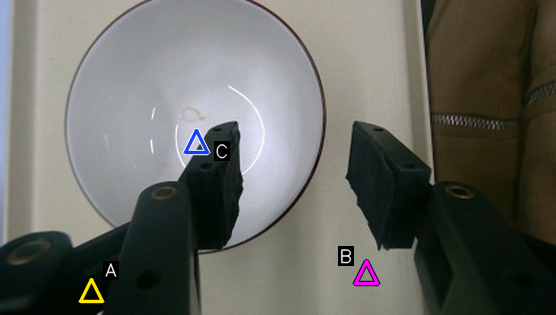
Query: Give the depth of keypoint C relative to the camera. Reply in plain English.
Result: It's about 18.3 centimeters away.
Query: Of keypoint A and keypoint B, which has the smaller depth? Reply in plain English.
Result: Pretty sure it's keypoint A.
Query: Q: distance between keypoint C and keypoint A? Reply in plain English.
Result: roughly 12.8 centimeters
